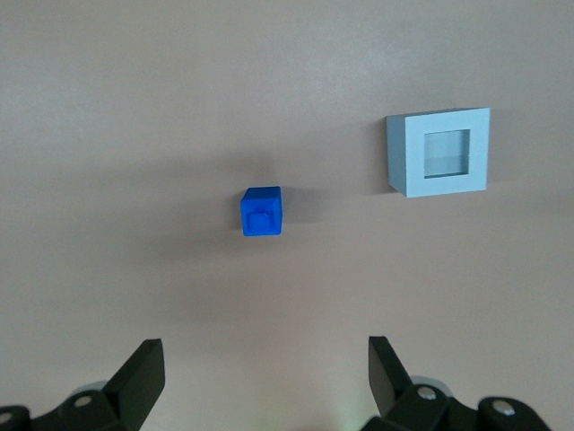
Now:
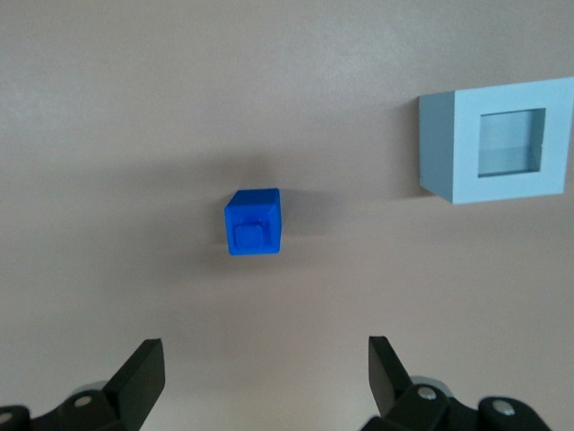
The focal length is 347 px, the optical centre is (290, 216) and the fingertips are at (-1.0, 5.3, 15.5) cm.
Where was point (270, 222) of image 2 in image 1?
[274, 211]
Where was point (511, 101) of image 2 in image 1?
[446, 124]
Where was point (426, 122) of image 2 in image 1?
[391, 136]
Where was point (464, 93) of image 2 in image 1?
[411, 118]
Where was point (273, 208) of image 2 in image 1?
[276, 201]
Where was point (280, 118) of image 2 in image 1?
[281, 133]
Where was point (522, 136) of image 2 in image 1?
[457, 148]
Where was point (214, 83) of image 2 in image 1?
[230, 106]
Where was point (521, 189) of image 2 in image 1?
[456, 187]
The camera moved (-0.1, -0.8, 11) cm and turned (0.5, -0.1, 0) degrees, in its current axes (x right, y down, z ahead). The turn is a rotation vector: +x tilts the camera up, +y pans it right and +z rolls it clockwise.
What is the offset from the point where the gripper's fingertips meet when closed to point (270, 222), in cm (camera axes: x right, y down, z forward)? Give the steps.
Match in image 1: (274, 211)
Lens distortion: small
Corrected for the turn = (274, 211) rotated by (-0.5, 0.1, 0) degrees = (275, 214)
Shift in y = 214 - 222 = -8 px, too small to triangulate
Estimated depth ≈ 29.9 cm
Right of the camera = (x - centre x) × depth / focal length = (270 - 290) × 29.9 / 347 = -1.7 cm
Down from the camera = (y - centre y) × depth / focal length = (222 - 216) × 29.9 / 347 = 0.5 cm
Offset = (right, down, depth) - fingertips = (-1.7, 0.5, 29.9) - (-1.0, 5.3, 15.5) = (-0.7, -4.8, 14.4) cm
Between the fingers? no
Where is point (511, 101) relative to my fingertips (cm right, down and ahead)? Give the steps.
Match in image 1: (446, 124)
Lens distortion: small
Corrected for the turn = (446, 124) rotated by (-0.5, 0.1, 0) degrees = (446, 127)
Shift in x = 446 - 511 = -65 px
Pixels from centre = 446 - 290 = 156 px
Depth = (focal length × move right - pixels from centre × move ahead) / shift = (347 × (-0.1) - 156 × 11) / (-65) = (-34.7 - 1716) / (-65) = -1750.7 / (-65) = 26.9 cm
Right of the camera ≈ 17.3 cm
Down from the camera ≈ -9.0 cm
Offset = (right, down, depth) - fingertips = (17.3, -9.0, 26.9) - (-1.0, 5.3, 15.5) = (18.3, -14.3, 11.4) cm
Between the fingers? no
